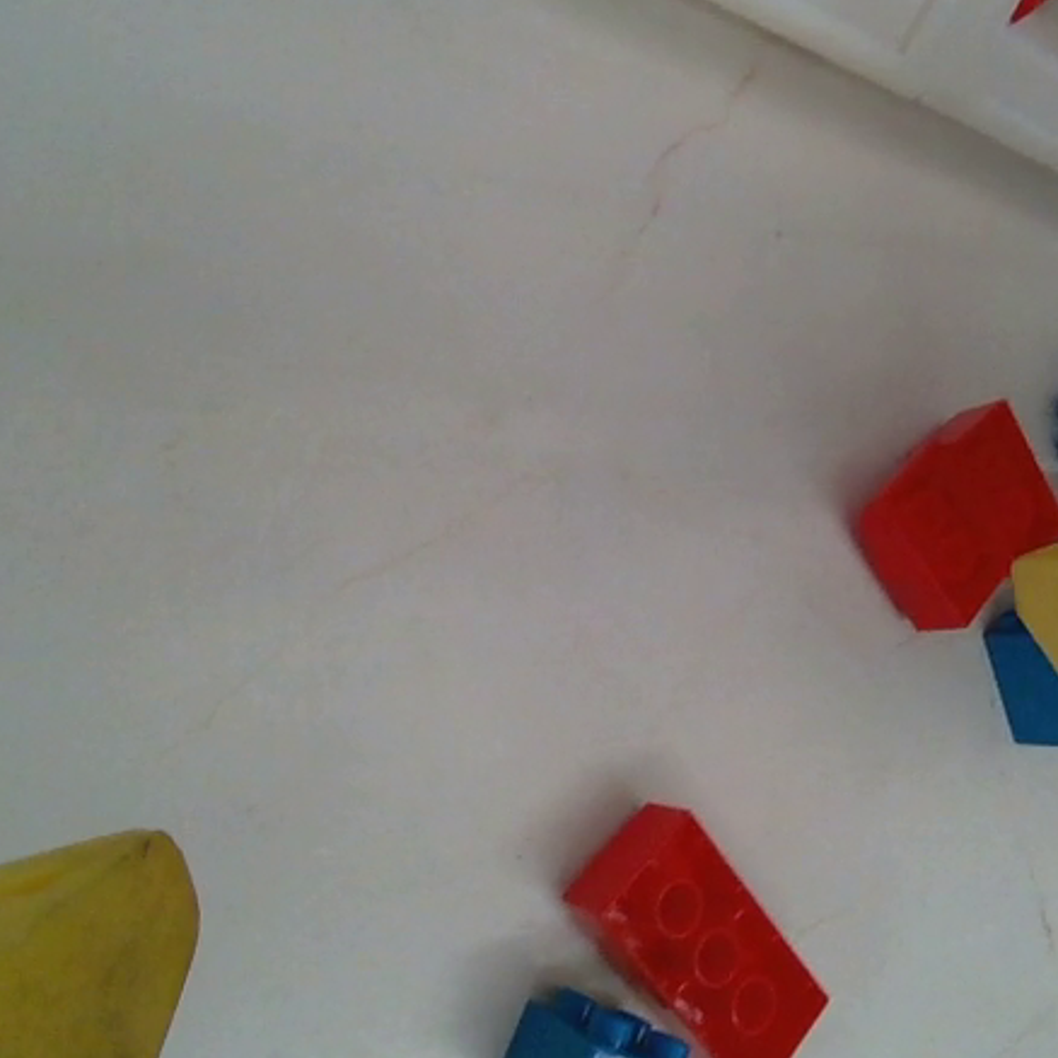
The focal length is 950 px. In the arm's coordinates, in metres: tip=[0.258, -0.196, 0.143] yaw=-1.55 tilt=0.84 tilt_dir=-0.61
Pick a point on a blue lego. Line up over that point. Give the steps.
Blue lego: at (593, 1051)
Spot straight below the gripper: (330, 797)
Gap right in the picture ≈ 0.047 m
Gap up in the picture ≈ -0.050 m
Picture right, in the arm's axes = (cos(yaw), sin(yaw)) = (cos(-1.55), sin(-1.55)) = (0.021, -1.000)
Picture up, in the arm's axes = (-sin(yaw), cos(yaw)) = (1.000, 0.021)
Move = gap right × picture right + gap up × picture up = 0.047 × (0.021, -1.000) + (-0.050) × (1.000, 0.021) = (-0.049, -0.048) m
Target = tip + move = (0.258, -0.196) + (-0.049, -0.048) = (0.209, -0.244) m
Distance to move = √((-0.049)² + (-0.048)²) = 0.069 m
Lined up before the move (within 0.02 m)? 0.069 ≥ 0.02, so no
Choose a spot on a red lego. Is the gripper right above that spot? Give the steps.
Red lego: at (696, 948)
Spot straight below the gripper: (330, 797)
Gap right in the picture ≈ 0.078 m
Gap up in the picture ≈ -0.036 m
Picture right, in the arm's axes = (cos(yaw), sin(yaw)) = (cos(-1.55), sin(-1.55)) = (0.021, -1.000)
Picture up, in the arm's axes = (-sin(yaw), cos(yaw)) = (1.000, 0.021)
Move = gap right × picture right + gap up × picture up = 0.078 × (0.021, -1.000) + (-0.036) × (1.000, 0.021) = (-0.034, -0.079) m
Target = tip + move = (0.258, -0.196) + (-0.034, -0.079) = (0.224, -0.275) m
Distance to move = √((-0.034)² + (-0.079)²) = 0.086 m
Lined up (within 0.02 m)? 0.086 ≥ 0.02, so no
